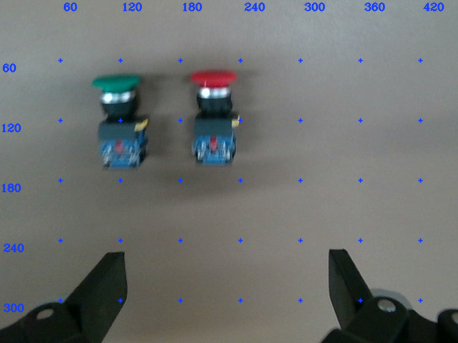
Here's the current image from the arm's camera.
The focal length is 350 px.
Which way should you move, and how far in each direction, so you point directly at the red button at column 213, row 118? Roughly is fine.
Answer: Left: 1 inch, then up: 2 inches.
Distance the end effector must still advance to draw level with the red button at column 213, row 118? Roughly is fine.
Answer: Around 5 inches.
